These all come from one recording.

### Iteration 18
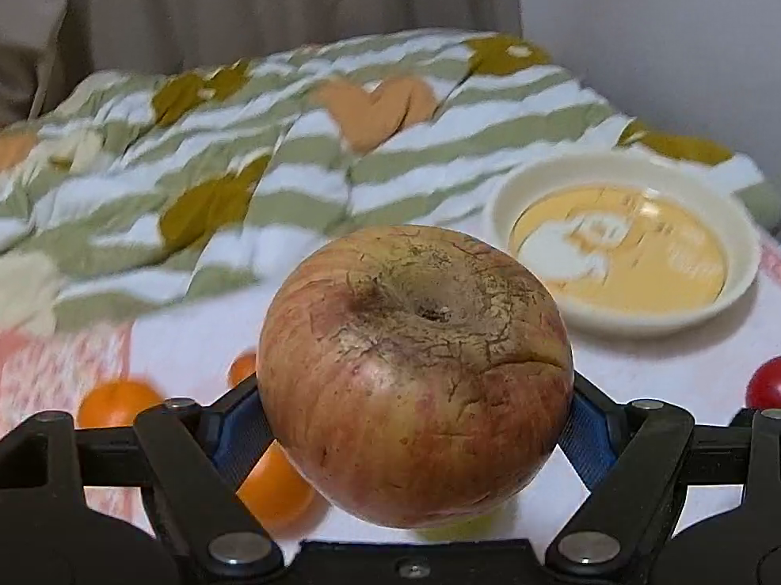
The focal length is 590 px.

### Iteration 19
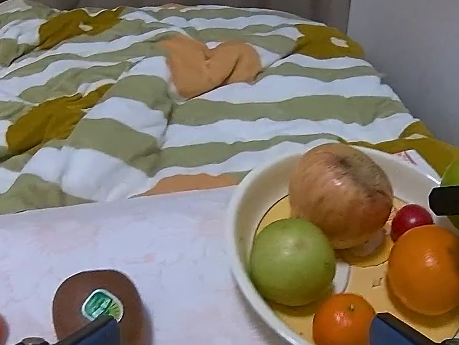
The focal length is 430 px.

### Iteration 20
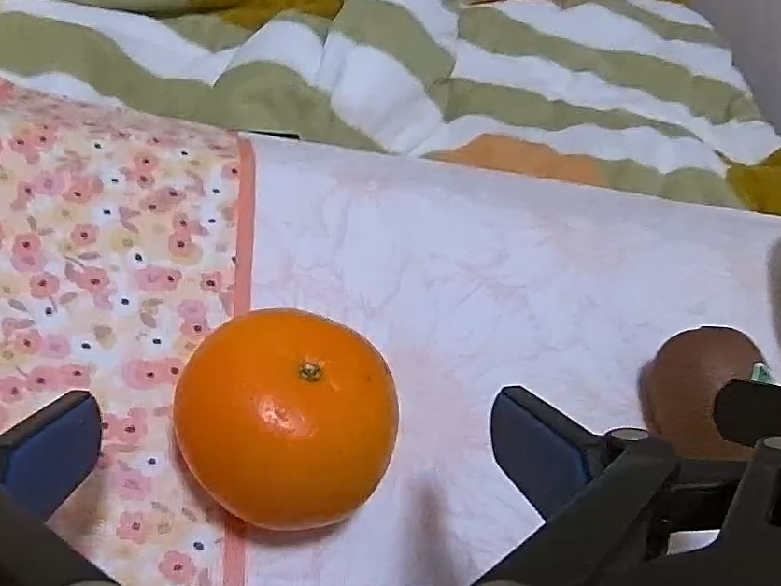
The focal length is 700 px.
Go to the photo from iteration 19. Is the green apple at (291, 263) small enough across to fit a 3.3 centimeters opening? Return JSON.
{"estimate": false}
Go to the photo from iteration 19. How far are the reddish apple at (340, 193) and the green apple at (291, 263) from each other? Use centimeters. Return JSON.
{"estimate_cm": 5.5}
